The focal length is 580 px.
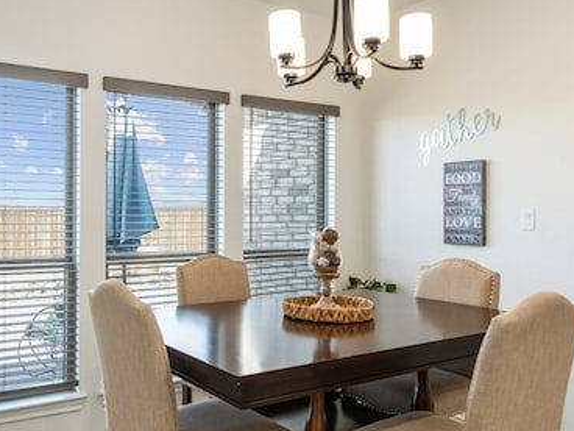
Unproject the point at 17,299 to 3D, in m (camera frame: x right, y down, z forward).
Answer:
(-1.41, 0.44, 2.92)

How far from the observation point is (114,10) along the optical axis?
321cm

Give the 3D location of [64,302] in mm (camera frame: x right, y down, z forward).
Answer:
(-1214, 473, 3073)

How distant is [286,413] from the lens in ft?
8.04

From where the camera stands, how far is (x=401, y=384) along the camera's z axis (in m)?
2.60

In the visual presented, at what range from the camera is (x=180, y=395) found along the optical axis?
3.45m

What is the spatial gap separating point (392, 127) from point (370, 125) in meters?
0.21

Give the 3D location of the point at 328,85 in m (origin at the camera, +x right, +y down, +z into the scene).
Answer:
(0.28, -0.91, 4.13)

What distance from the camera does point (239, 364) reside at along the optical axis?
5.25ft

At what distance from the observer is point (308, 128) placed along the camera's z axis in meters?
4.10

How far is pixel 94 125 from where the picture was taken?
313 cm

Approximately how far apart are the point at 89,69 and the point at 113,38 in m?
0.24

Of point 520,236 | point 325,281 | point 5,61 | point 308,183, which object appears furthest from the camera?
point 308,183

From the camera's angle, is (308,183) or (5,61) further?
(308,183)

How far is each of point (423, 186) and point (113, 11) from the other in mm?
2223

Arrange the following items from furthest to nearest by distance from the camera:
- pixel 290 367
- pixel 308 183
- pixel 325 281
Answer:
1. pixel 308 183
2. pixel 325 281
3. pixel 290 367

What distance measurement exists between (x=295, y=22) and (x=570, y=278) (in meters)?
2.00

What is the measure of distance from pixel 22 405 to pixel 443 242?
265cm

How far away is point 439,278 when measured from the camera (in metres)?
2.84

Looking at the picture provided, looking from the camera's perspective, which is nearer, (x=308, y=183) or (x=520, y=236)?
(x=520, y=236)

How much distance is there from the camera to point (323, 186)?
4191 millimetres

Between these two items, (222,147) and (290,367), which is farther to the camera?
(222,147)

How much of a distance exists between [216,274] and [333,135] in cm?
167
